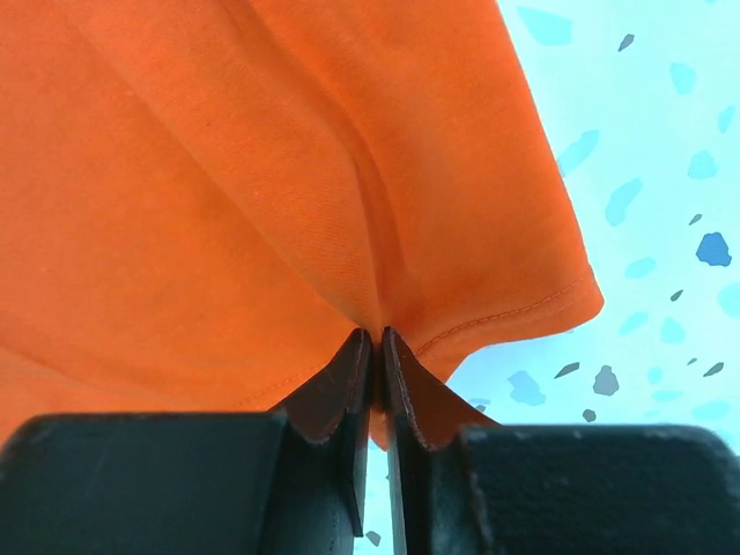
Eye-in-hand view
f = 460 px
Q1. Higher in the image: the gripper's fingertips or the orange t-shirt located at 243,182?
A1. The orange t-shirt located at 243,182 is higher in the image.

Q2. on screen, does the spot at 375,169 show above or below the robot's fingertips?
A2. In the frame, the spot at 375,169 is above the robot's fingertips.

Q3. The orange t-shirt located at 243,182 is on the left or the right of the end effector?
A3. From what I can see, left.

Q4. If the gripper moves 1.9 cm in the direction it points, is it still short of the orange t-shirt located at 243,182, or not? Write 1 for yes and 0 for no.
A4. 1

